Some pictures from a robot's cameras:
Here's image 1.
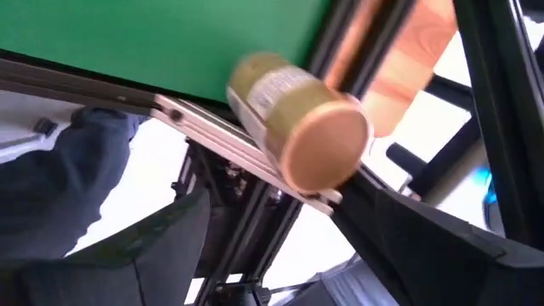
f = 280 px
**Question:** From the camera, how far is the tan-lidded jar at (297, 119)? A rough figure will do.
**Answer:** about 15 cm

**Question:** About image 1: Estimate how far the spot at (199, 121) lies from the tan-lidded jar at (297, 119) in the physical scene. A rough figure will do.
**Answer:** about 9 cm

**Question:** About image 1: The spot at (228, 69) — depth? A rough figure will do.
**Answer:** about 23 cm

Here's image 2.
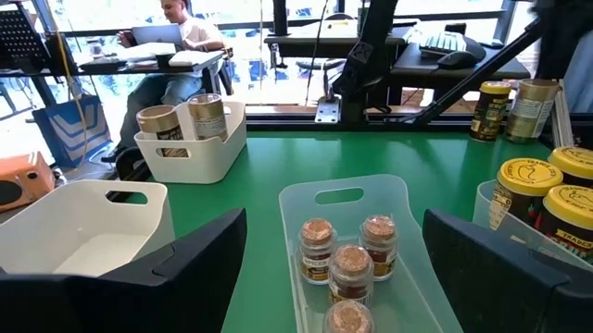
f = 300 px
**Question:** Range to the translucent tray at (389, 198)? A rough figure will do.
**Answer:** about 33 cm

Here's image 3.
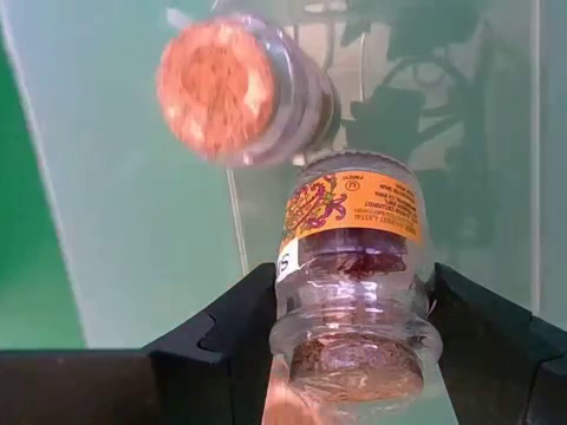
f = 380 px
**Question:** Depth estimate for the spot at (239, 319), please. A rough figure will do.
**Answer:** about 7 cm

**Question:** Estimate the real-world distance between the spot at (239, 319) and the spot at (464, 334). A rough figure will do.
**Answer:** about 5 cm

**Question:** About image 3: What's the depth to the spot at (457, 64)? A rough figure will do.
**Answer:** about 13 cm

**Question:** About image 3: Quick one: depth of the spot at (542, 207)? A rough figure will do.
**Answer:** about 14 cm

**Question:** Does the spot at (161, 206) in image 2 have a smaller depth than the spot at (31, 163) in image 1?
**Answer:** yes

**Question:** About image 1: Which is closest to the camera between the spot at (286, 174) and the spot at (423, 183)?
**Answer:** the spot at (286, 174)

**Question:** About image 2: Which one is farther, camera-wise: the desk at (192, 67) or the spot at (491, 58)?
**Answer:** the desk at (192, 67)

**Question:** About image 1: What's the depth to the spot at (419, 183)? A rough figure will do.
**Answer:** about 43 cm

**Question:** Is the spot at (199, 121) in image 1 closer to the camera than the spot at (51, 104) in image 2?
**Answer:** yes

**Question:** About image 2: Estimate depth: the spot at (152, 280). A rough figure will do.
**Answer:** about 6 cm

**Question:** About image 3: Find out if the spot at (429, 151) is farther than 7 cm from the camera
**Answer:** yes

